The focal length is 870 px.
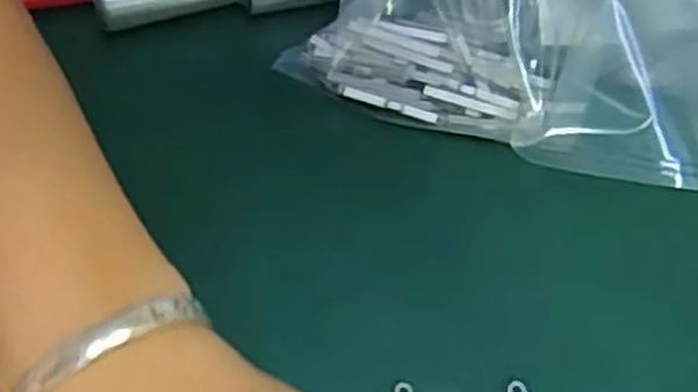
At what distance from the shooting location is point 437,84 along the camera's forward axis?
33.8 centimetres

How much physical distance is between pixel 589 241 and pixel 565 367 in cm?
5.2

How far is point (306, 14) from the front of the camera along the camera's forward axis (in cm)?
36.3

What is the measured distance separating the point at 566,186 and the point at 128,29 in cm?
18.3

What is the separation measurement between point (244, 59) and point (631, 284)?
174mm

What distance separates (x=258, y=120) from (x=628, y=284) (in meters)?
0.154

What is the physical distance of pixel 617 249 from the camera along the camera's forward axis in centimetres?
32.4

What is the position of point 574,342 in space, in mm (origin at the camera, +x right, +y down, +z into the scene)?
(79, 51, 303)

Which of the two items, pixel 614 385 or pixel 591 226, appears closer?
pixel 614 385

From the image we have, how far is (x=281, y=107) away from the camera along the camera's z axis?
346 millimetres

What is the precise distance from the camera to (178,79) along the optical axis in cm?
34.9

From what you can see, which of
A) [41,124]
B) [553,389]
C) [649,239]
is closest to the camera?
[41,124]

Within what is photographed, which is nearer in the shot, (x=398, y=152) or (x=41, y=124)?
(x=41, y=124)

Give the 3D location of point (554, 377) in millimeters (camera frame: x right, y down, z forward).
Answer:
(70, 62, 295)

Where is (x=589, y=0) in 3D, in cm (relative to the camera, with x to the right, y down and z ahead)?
(8.9, -7.3, 32.9)

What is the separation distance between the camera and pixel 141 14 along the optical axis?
0.344 metres

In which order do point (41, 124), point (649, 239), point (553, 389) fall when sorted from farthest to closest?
1. point (649, 239)
2. point (553, 389)
3. point (41, 124)

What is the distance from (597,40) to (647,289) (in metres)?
0.095

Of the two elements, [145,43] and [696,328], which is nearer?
[696,328]

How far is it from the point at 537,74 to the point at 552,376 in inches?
4.81

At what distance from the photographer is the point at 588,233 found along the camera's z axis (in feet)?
1.071

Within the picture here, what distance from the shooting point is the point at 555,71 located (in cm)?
34.7

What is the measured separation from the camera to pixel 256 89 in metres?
0.350
